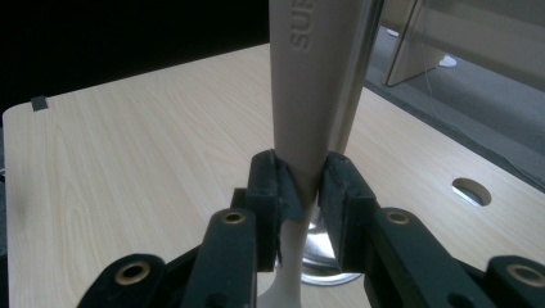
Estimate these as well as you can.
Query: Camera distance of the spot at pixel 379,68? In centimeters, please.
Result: 212.2cm
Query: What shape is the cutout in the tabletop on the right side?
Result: Rounded, like an oval
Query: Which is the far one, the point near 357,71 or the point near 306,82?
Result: the point near 357,71
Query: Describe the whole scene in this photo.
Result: Two dark gripper fingers hold a pale, upright object with raised lettering over a light wood-grain table. A shiny metallic round item sits on the table behind the fingers. The background is black at the upper left, with grey flooring and a pale panel at the upper right.
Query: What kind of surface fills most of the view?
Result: It is a tabletop with a light wood-grain finish.
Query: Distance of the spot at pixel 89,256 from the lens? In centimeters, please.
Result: 29.9cm
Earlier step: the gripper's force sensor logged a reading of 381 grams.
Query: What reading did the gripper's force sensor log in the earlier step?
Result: The force sensor logged a reading of 381 grams.
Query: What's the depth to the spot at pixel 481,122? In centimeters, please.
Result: 169.9cm
